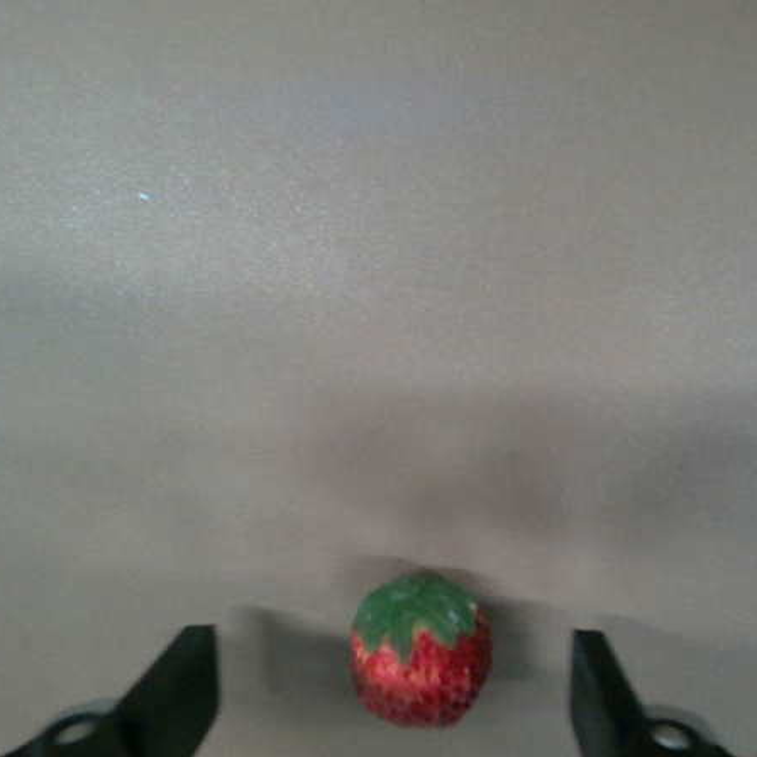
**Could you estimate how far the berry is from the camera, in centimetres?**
In this image, the depth of the berry is roughly 13.8 cm.

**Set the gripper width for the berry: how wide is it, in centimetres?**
The span of the berry from edge to edge is 3.2 cm.

